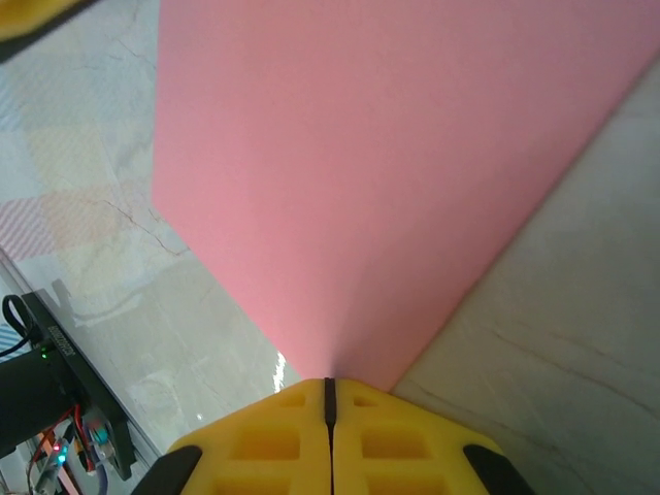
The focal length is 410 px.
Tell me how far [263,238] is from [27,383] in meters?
0.301

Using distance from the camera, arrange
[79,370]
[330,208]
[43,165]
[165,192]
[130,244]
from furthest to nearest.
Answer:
1. [79,370]
2. [43,165]
3. [130,244]
4. [165,192]
5. [330,208]

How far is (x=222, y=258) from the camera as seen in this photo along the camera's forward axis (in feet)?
0.369

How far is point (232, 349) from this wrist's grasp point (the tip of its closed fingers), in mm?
45

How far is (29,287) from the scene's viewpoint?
389mm

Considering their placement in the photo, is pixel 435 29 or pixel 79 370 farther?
pixel 79 370

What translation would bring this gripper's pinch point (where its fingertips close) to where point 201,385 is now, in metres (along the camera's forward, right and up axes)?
(0.060, -0.048, -0.017)

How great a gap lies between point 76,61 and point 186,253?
80 millimetres

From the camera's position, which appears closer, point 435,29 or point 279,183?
point 435,29

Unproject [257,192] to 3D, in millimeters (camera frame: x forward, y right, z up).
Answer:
(92, -15, 13)

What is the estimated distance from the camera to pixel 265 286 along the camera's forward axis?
0.334 feet

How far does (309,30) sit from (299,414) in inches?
2.63

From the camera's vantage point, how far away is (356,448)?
62mm

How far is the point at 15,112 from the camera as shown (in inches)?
8.55

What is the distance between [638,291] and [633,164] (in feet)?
0.049

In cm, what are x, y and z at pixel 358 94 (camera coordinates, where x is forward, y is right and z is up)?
(6.6, 0.5, 2.5)

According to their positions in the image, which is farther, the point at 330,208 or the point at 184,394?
the point at 184,394

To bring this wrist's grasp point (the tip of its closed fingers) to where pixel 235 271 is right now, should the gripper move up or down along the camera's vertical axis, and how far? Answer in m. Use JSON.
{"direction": "up", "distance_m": 0.029}

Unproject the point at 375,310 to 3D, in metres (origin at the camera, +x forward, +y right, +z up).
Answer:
(0.078, 0.010, -0.012)

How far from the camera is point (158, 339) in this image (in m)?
0.171

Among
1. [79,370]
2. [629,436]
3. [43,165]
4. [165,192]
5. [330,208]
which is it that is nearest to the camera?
[629,436]

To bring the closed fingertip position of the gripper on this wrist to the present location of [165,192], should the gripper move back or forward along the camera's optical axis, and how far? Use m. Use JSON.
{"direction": "forward", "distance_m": 0.031}

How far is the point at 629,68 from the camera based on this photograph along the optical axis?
0.042m

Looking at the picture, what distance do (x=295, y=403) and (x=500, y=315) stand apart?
0.137 feet

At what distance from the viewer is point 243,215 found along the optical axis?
0.099m

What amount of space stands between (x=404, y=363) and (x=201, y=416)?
0.118 metres

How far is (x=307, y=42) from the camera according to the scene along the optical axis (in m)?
0.069
